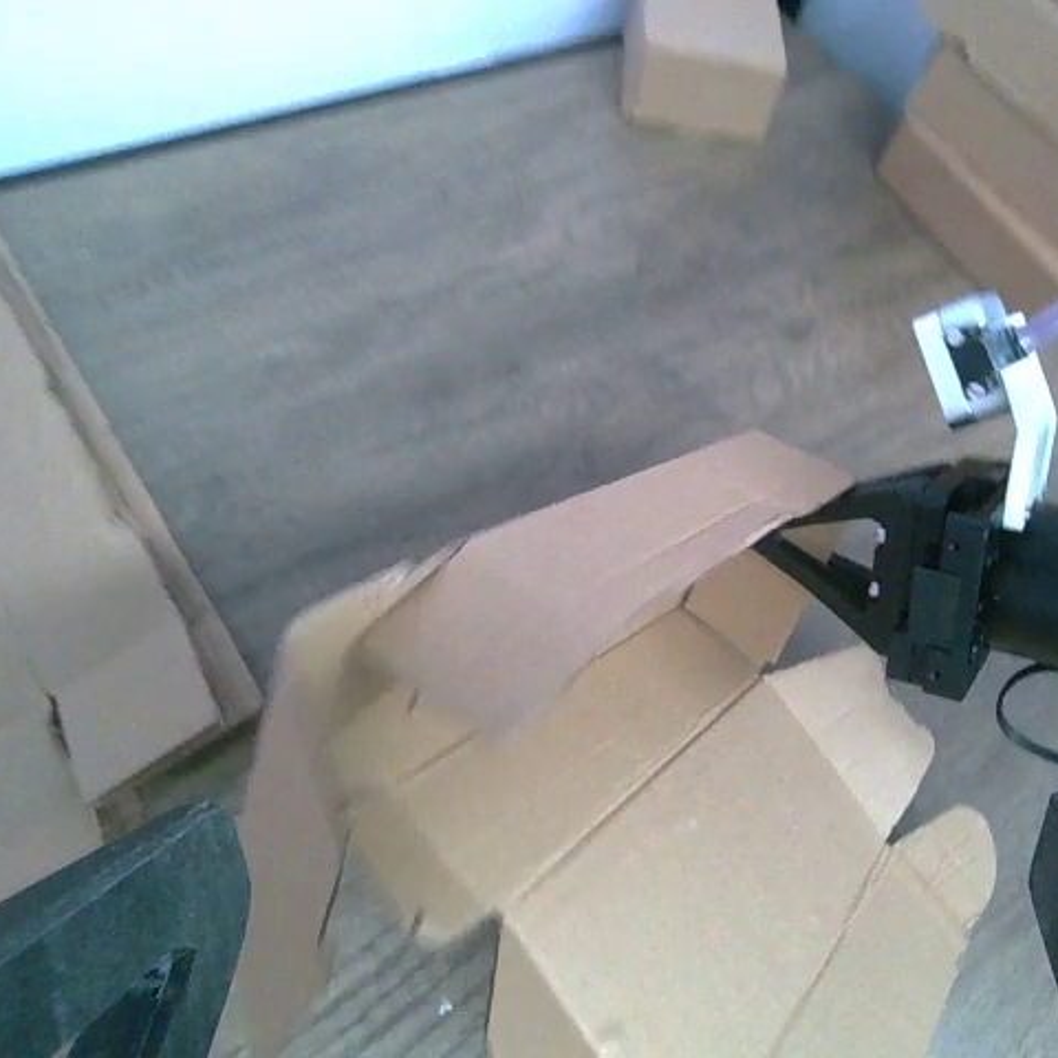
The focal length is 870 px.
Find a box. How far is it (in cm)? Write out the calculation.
Location: (706, 60)
Edges: (622, 70), (785, 70)
Span in pixels = 785 - 622 = 163 px
Physical span ≈ 11.7 cm
Depth = focal length × physical span / span in pixels = 870 × 11.7 / 163 = 62.4 cm
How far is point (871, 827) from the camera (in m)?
0.344
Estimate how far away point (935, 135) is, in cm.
60.9
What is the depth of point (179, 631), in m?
0.355
